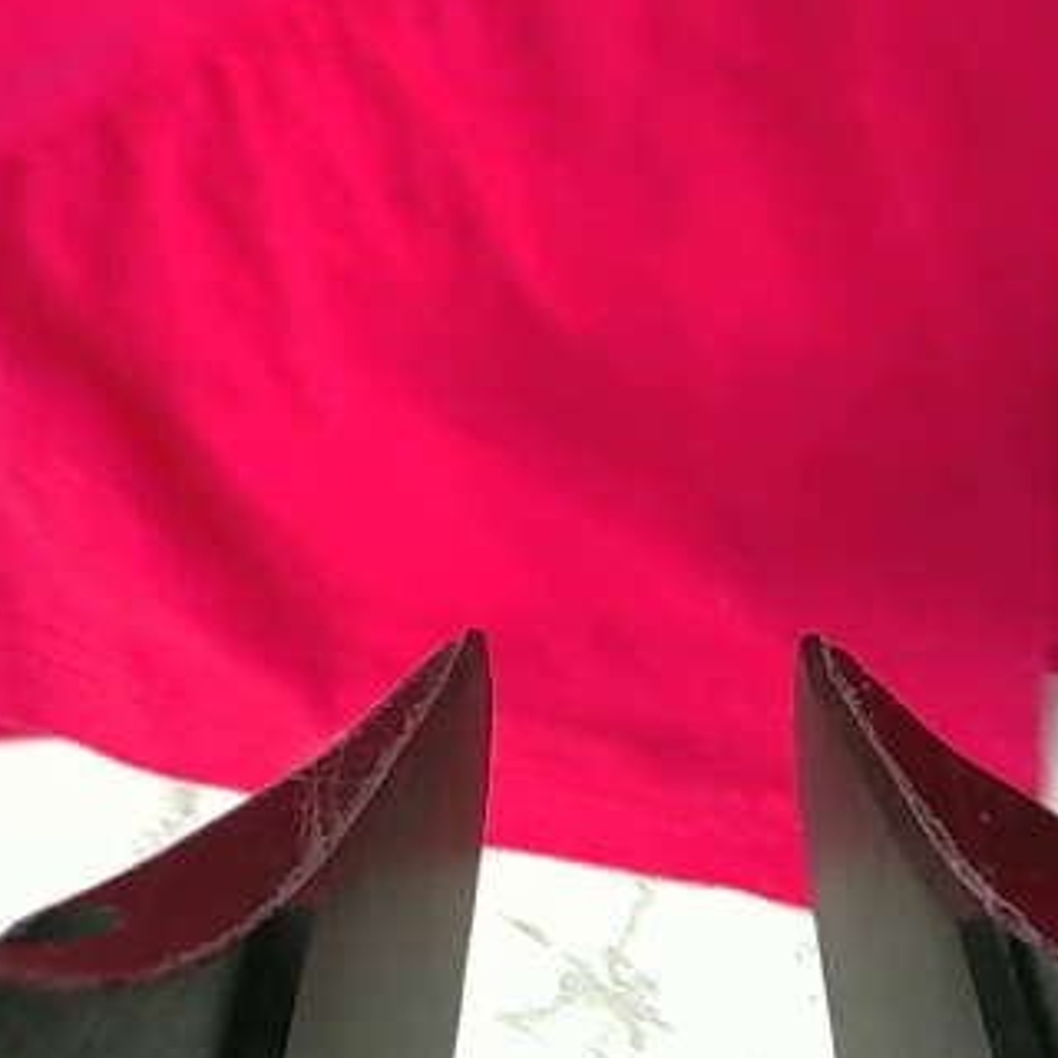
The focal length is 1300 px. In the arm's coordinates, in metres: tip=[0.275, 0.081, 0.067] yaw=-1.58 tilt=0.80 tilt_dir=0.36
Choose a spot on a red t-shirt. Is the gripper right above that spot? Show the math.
Red t-shirt: pixel (269, 196)
Where the gripper would land: (748, 599)
Offset right in the picture ≈ -0.079 m
Offset up in the picture ≈ 0.060 m
Picture right, in the arm's axes = (cos(yaw), sin(yaw)) = (cos(-1.58), sin(-1.58)) = (-0.009, -1.000)
Picture up, in the arm's axes = (-sin(yaw), cos(yaw)) = (1.000, -0.009)
Move = offset right * picture right + offset up * picture up = -0.079 * (-0.009, -1.000) + 0.060 * (1.000, -0.009) = (0.061, 0.078) m
Goal = tip + move = (0.275, 0.081) + (0.061, 0.078) = (0.336, 0.159) m
Distance to move = sqrt(0.061^2 + 0.078^2) = 0.099 m
Lined up (within 0.02 m)? 0.099 >= 0.02, so no
